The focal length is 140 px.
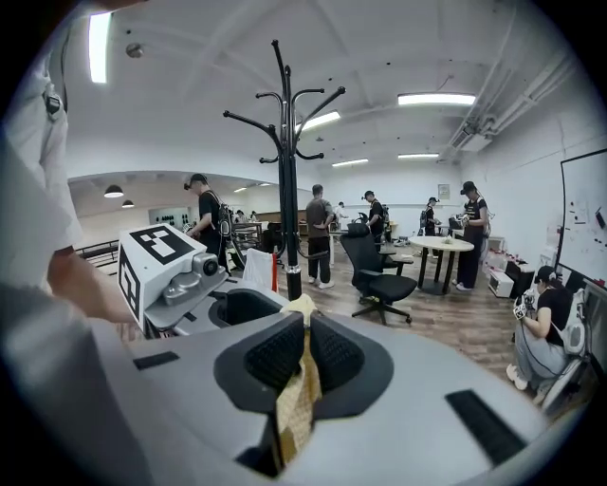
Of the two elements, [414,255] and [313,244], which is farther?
[414,255]

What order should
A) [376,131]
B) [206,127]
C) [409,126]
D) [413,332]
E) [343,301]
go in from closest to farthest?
[413,332] → [343,301] → [206,127] → [409,126] → [376,131]

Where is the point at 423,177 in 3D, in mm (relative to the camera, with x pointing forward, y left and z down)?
(4039, -4119, -2337)

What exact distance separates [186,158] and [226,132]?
112.8cm

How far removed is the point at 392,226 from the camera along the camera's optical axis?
505.8cm

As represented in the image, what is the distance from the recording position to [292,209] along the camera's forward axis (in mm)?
430

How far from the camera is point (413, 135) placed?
2943mm

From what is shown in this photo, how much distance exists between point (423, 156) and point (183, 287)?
5.101 m

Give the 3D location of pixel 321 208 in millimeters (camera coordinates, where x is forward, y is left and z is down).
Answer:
(1967, -198, -477)

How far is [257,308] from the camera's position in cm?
15.1

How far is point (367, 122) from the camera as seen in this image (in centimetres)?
283.2

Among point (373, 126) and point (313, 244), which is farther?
point (373, 126)

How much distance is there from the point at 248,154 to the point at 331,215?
2.978 meters

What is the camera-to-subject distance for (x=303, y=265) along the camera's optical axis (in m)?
3.296

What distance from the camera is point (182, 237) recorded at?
0.491 feet

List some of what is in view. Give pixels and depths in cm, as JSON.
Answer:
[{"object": "coat rack", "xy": [284, 152], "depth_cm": 39.7}]

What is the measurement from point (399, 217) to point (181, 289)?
604.3cm

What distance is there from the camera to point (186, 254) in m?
0.132
